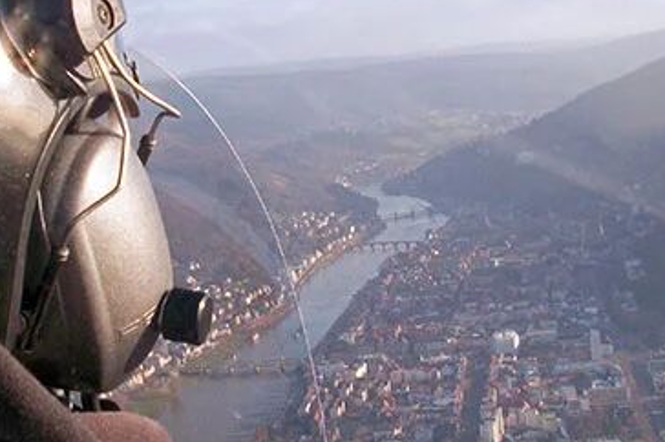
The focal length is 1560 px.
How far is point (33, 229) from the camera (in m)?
0.68
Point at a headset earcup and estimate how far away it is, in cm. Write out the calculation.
Pixel: (95, 265)
Edges: (86, 391), (103, 125)
Apparent span = sqrt((103 - 86)^2 + (391 - 125)^2) = 267 px
Actual span: about 12.0 cm
Distance from the camera = focal length * actual span / apparent span = 1560 * 12.0 / 267 = 70.1 cm
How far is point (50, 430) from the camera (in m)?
0.51
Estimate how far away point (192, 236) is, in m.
1.00
